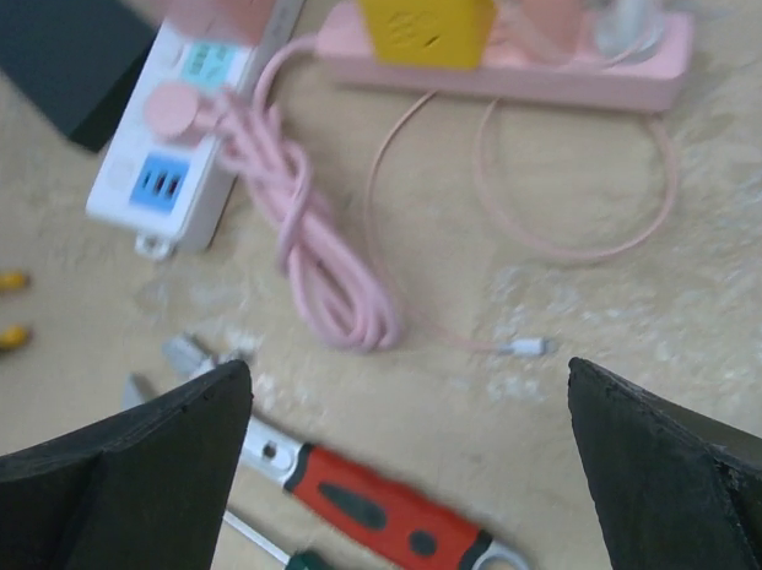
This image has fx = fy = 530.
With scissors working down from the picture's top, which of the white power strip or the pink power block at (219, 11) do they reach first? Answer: The pink power block.
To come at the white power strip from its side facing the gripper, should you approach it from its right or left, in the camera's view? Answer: Right.
